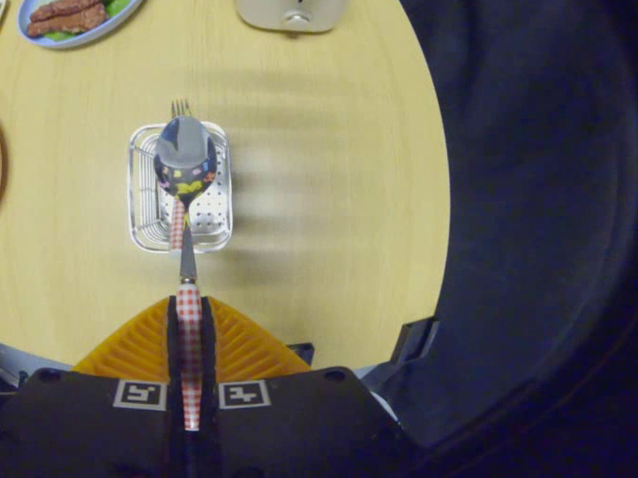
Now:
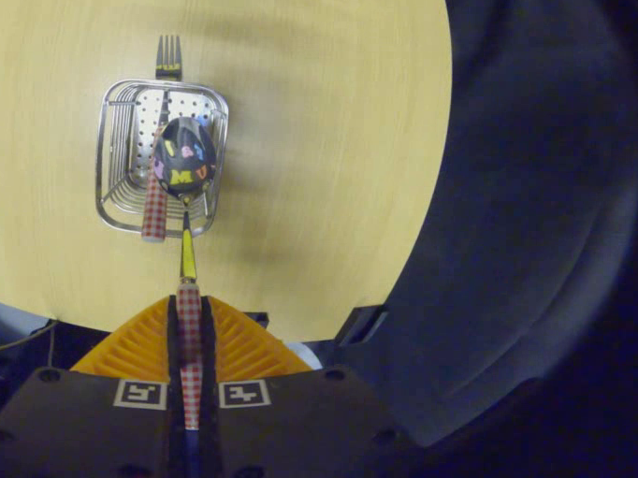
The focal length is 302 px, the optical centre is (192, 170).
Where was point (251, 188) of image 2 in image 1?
[271, 219]
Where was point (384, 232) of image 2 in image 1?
[412, 243]
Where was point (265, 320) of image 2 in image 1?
[310, 349]
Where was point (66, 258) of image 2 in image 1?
[111, 309]
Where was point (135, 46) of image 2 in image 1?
[153, 115]
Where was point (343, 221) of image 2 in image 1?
[368, 239]
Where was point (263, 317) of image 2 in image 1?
[308, 347]
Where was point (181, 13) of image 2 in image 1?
[186, 82]
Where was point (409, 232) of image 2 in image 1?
[436, 238]
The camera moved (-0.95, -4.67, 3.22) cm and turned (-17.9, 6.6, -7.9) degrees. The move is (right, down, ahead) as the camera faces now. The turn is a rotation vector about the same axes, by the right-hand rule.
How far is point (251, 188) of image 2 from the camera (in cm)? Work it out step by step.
Match in image 1: (271, 219)
Lens distortion: too large to triangulate
Estimated depth ≈ 28.4 cm
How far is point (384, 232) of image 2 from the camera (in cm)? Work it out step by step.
Match in image 1: (412, 243)
Lens distortion: too large to triangulate
Estimated depth ≈ 29.7 cm
